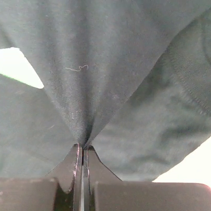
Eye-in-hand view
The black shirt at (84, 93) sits 4.2 centimeters from the gripper's fingertips.
